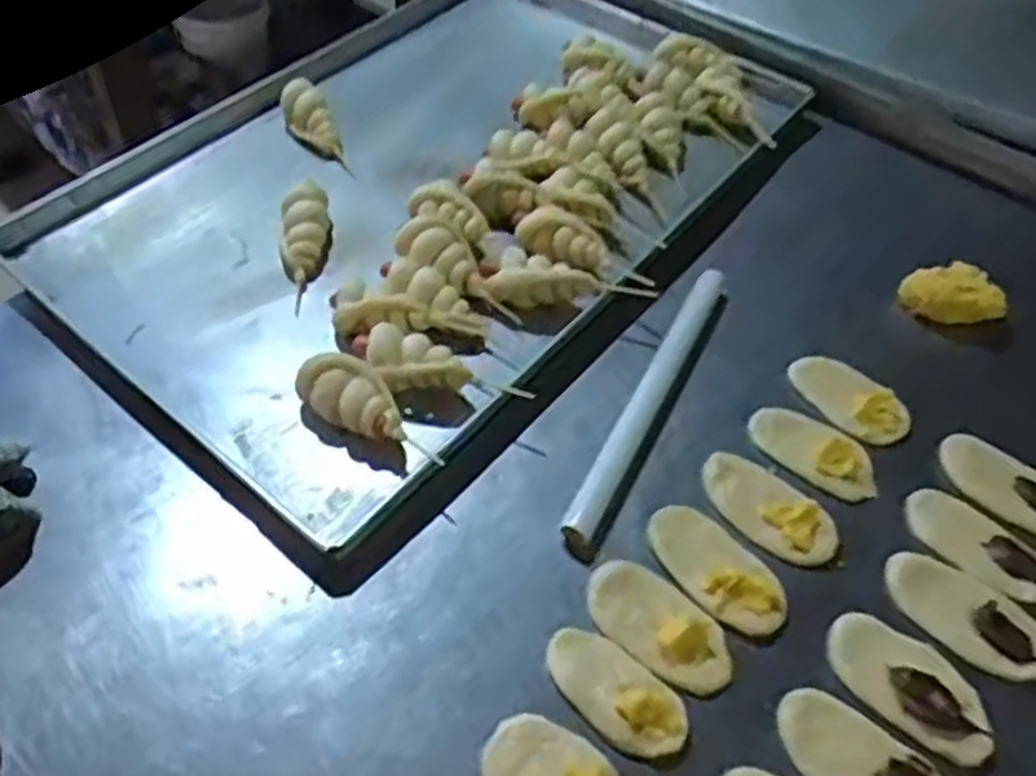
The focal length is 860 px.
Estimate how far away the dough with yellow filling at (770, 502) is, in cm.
60.9
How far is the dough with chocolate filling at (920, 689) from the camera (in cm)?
52.6
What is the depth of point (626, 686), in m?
0.514
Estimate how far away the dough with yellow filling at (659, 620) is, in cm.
54.8
